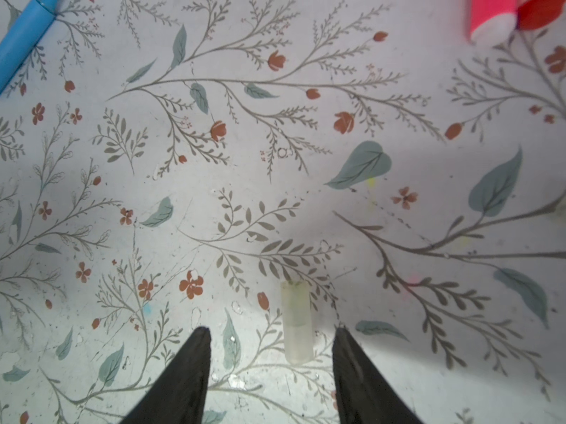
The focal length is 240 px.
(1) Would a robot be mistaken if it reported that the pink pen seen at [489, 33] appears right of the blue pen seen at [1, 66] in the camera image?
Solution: No.
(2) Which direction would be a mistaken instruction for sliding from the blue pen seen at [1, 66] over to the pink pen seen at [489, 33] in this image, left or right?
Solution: Left.
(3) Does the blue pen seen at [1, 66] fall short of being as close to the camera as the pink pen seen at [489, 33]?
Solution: Yes.
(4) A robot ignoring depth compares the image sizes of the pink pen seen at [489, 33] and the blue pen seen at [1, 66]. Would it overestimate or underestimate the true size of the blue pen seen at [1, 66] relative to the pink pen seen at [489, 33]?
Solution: Underestimate.
